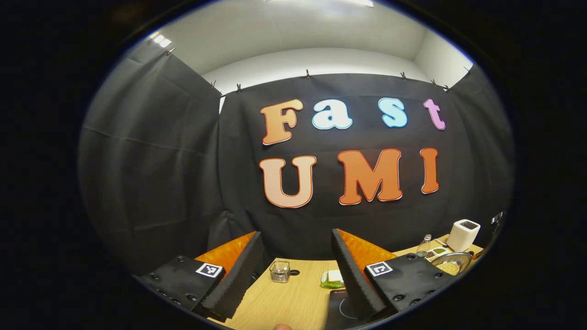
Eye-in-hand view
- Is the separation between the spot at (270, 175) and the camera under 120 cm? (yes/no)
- yes
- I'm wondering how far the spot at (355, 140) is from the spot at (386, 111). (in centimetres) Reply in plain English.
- The distance of the spot at (386, 111) from the spot at (355, 140) is about 30.2 cm.
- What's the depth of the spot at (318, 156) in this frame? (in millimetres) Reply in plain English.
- The spot at (318, 156) appears at a camera distance of 747 mm.
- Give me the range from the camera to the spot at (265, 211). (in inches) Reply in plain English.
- In camera coordinates, the spot at (265, 211) has a depth of 31.0 in.
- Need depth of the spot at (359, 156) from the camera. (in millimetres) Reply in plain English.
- The camera sees the spot at (359, 156) at a depth of 679 mm.
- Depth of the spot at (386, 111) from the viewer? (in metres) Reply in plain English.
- Looking through the camera, the spot at (386, 111) is about 0.665 m away.
